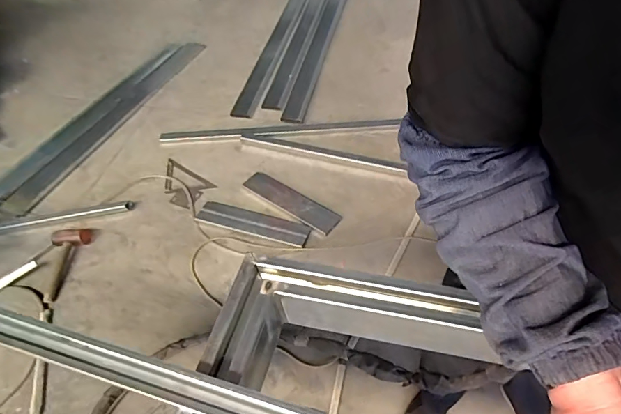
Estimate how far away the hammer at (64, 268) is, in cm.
149.0
